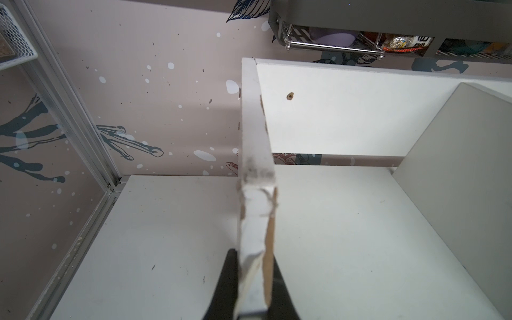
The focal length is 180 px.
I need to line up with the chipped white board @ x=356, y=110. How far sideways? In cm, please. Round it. 9 right
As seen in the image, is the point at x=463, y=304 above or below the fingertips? below
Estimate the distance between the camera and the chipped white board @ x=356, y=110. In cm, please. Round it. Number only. 16
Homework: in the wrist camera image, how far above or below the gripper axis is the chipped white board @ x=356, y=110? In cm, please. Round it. 5 up
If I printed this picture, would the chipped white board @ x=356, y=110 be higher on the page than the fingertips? yes
